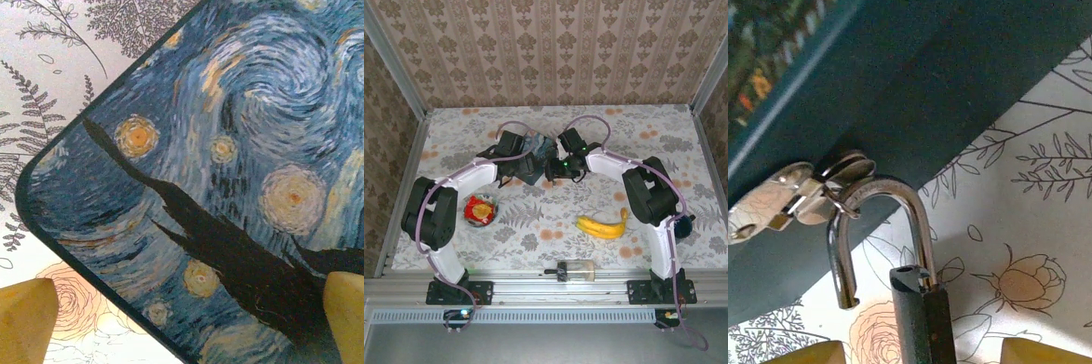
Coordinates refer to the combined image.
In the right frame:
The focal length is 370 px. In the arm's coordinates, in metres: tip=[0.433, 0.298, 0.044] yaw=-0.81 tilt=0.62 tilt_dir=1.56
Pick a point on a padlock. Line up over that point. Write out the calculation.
Padlock: pixel (926, 335)
Spot straight below the gripper: (924, 355)
Offset right in the picture ≈ 0.001 m
Offset up in the picture ≈ 0.006 m
Picture right, in the arm's axes = (cos(yaw), sin(yaw)) = (cos(-0.81), sin(-0.81)) = (0.689, -0.724)
Picture up, in the arm's axes = (-sin(yaw), cos(yaw)) = (0.724, 0.689)
Move = offset right × picture right + offset up × picture up = 0.001 × (0.689, -0.724) + 0.006 × (0.724, 0.689) = (0.005, 0.003) m
Target = tip + move = (0.433, 0.298) + (0.005, 0.003) = (0.438, 0.301) m
Length of the move = √(0.005² + 0.003²) = 0.006 m
Lined up already (within 0.02 m)? 0.006 < 0.02, so yes
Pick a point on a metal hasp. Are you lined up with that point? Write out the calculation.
Metal hasp: pixel (772, 214)
Spot straight below the gripper: (924, 355)
Offset right in the picture ≈ -0.012 m
Offset up in the picture ≈ 0.037 m
Picture right, in the arm's axes = (cos(yaw), sin(yaw)) = (cos(-0.81), sin(-0.81)) = (0.689, -0.724)
Picture up, in the arm's axes = (-sin(yaw), cos(yaw)) = (0.724, 0.689)
Move = offset right × picture right + offset up × picture up = -0.012 × (0.689, -0.724) + 0.037 × (0.724, 0.689) = (0.019, 0.034) m
Target = tip + move = (0.433, 0.298) + (0.019, 0.034) = (0.452, 0.332) m
Length of the move = √(0.019² + 0.034²) = 0.039 m
Lined up (within 0.02 m)? 0.039 ≥ 0.02, so no
